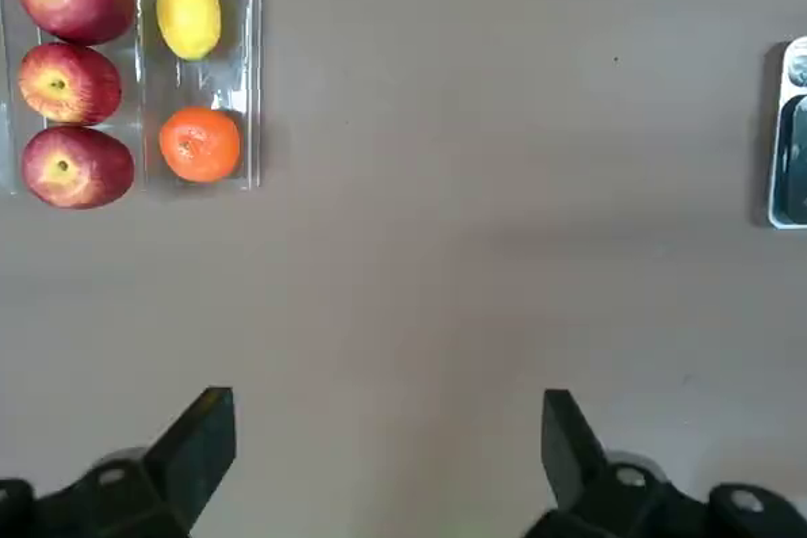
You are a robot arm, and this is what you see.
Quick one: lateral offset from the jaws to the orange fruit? Left by 207 mm
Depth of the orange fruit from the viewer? 496 mm
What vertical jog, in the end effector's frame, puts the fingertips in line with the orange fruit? Up by 88 mm
